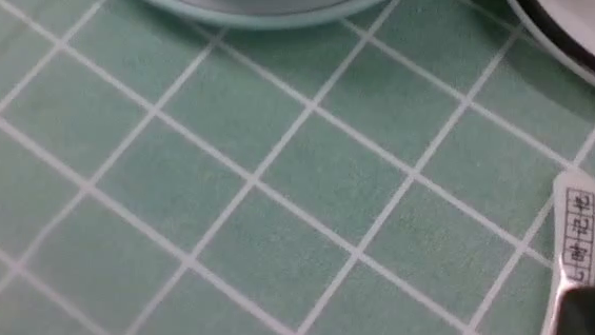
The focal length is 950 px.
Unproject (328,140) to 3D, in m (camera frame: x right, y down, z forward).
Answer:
(0.012, -0.011, 0.373)

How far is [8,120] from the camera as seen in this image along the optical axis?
36.8cm

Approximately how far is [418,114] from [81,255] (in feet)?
0.462

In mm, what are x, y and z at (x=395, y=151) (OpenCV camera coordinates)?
(38, -6, 373)

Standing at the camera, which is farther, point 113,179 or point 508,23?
point 508,23

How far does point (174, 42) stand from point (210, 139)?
0.045 m

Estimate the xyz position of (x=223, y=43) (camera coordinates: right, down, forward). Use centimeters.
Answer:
(-3.0, -5.0, 38.5)

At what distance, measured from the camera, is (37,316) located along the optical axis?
343 millimetres

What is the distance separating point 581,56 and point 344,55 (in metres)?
0.092

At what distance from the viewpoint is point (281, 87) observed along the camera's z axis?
1.247 ft

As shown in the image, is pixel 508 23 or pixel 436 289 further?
pixel 508 23

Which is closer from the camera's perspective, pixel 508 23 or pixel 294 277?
pixel 294 277

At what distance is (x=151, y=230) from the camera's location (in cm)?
35.6

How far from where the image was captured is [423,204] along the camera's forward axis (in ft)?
1.203

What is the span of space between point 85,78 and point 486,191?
16.3 centimetres

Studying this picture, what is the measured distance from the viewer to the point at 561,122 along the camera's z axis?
382 millimetres

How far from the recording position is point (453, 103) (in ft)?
1.253

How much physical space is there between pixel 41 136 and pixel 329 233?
0.382ft

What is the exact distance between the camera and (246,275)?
0.353 meters

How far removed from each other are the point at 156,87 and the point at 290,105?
5.4cm

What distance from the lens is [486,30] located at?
39.5 cm
